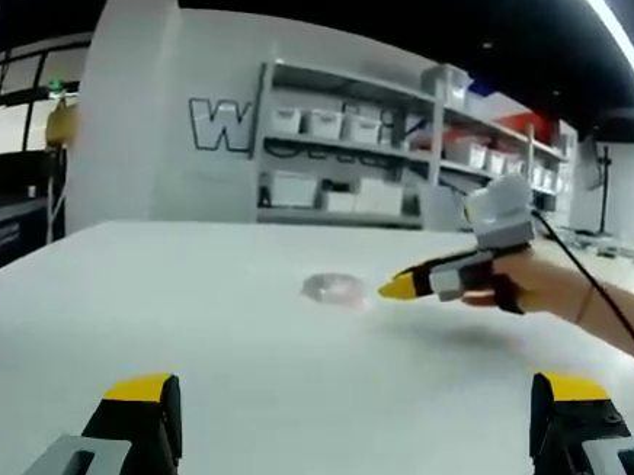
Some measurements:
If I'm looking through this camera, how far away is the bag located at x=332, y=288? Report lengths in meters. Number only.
0.42
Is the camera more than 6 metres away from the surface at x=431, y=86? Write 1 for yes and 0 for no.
0
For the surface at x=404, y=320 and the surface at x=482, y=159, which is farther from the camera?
surface at x=482, y=159
